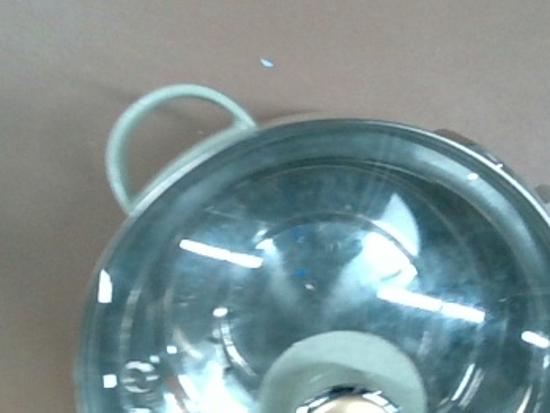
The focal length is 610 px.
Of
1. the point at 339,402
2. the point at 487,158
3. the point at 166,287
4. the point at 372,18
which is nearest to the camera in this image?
the point at 339,402

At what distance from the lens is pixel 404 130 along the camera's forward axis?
0.259 metres

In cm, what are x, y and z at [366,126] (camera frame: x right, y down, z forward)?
(3.9, -3.3, 26.1)

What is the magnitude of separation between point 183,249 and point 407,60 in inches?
7.78

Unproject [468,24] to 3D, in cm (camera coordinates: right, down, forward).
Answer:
(12.2, -11.4, 38.8)

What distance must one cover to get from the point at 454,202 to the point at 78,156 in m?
0.242

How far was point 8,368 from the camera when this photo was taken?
415 millimetres

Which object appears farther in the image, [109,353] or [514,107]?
[514,107]

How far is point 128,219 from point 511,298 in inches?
7.20

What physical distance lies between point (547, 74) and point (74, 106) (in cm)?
30.1

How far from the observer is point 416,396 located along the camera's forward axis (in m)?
0.244

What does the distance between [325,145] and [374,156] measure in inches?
0.87

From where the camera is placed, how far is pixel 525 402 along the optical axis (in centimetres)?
28.7

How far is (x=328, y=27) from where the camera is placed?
38.9cm

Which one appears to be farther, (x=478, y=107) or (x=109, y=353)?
(x=478, y=107)

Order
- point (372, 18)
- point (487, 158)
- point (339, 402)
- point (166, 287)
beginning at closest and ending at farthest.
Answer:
point (339, 402) < point (487, 158) < point (166, 287) < point (372, 18)

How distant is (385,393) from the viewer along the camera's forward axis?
230 millimetres

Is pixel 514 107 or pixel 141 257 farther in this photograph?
pixel 514 107

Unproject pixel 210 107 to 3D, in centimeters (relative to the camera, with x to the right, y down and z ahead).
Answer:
(-4.0, -6.1, 39.4)

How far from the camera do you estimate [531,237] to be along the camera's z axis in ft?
0.873

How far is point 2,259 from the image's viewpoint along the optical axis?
0.407 metres

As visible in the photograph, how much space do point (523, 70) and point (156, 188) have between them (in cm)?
25.7

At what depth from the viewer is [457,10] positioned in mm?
387
